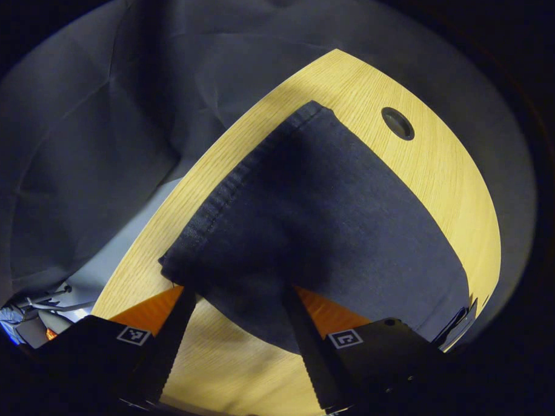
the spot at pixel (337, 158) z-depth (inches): 7.0
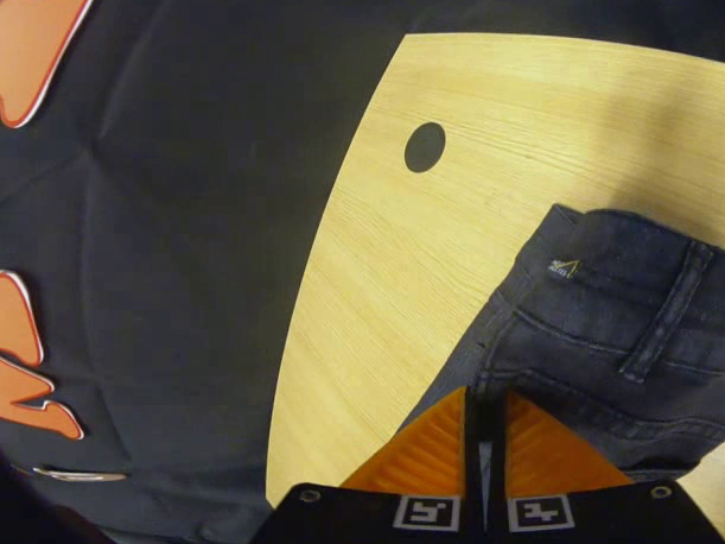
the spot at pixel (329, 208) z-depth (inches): 19.6
